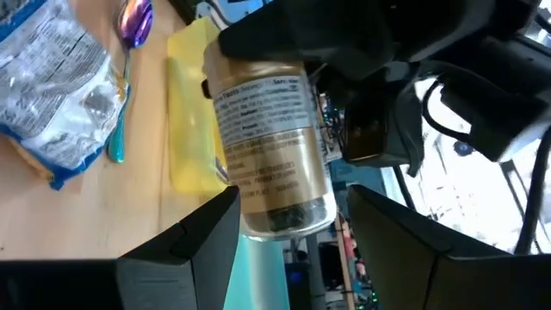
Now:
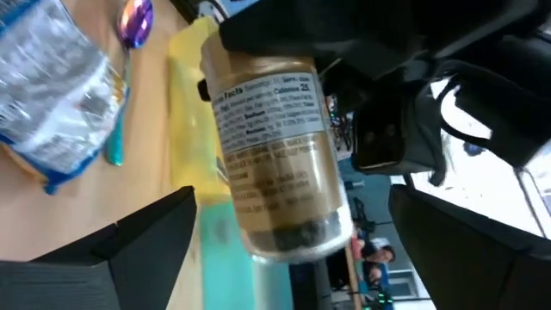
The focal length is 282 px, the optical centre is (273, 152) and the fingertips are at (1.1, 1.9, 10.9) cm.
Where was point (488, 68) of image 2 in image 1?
[468, 68]
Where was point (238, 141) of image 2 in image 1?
[235, 135]
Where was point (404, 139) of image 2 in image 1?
[386, 134]
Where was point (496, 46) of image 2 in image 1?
[480, 47]
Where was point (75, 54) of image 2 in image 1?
[80, 53]
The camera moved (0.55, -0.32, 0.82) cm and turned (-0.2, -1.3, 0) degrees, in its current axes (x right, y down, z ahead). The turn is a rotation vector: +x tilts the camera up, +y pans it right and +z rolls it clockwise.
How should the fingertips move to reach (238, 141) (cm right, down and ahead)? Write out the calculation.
Same point in image 1: (235, 135)
Lens distortion: small, but there's too little parallax to triangulate reliably
Depth ≈ 12.8 cm
Right of the camera = (x − centre x) × depth ÷ focal length = (238 − 273) × 12.8 ÷ 282 = -1.6 cm
Down from the camera = (y − centre y) × depth ÷ focal length = (141 − 152) × 12.8 ÷ 282 = -0.5 cm
Offset = (right, down, depth) − fingertips = (-1.6, -0.5, 12.8) − (1.1, 1.9, 10.9) = (-2.7, -2.4, 1.9) cm
Between the fingers? no
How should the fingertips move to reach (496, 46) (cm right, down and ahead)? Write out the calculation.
Same point in image 1: (480, 47)
Lens distortion: small
With the camera's turn undone = (480, 47) rotated by (0.2, 1.3, 0) degrees = (490, 44)
Shift in x = 490 − 496 = -6 px, too small to triangulate
Depth ≈ 17.3 cm
Right of the camera ≈ 13.9 cm
Down from the camera ≈ -6.7 cm
Offset = (right, down, depth) − fingertips = (13.9, -6.7, 17.3) − (1.1, 1.9, 10.9) = (12.8, -8.6, 6.4) cm
Between the fingers? no
